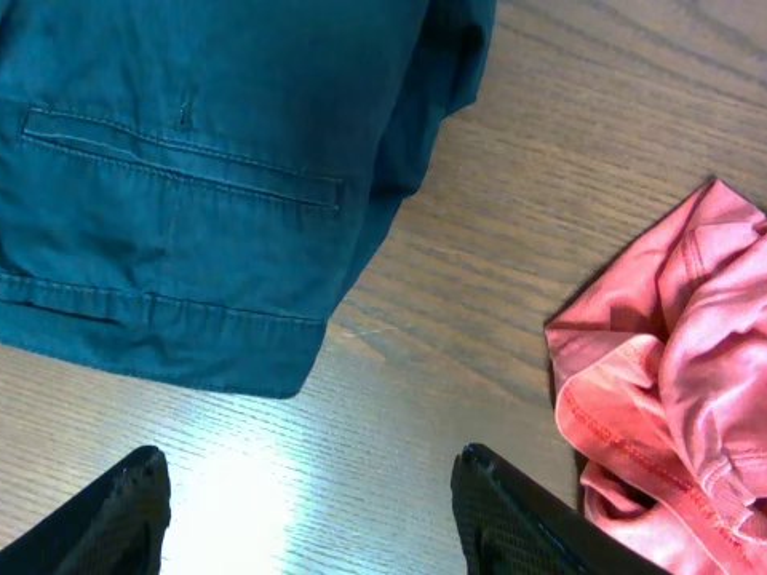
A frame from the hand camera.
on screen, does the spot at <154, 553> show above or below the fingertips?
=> below
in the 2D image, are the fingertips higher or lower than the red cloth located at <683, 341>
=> lower
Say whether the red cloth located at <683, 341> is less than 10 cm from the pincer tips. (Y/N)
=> N
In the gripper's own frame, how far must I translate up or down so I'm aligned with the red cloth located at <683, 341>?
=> down by 6.6 cm
